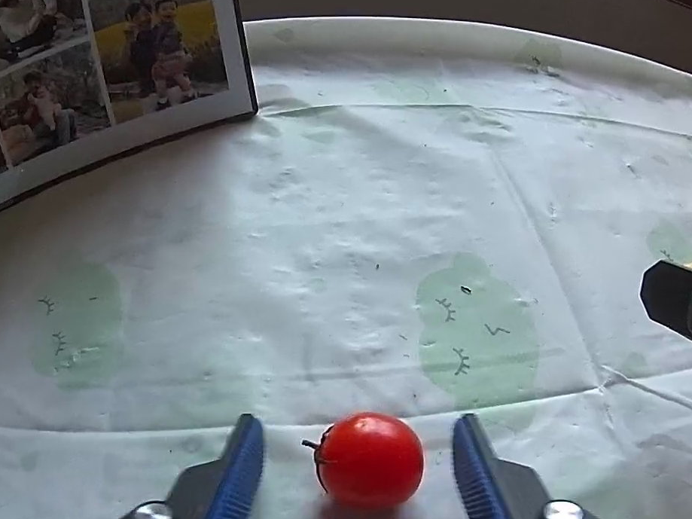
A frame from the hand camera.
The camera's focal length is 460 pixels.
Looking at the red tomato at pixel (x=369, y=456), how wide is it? approximately 0.028 metres
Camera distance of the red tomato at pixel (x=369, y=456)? approximately 0.111 metres
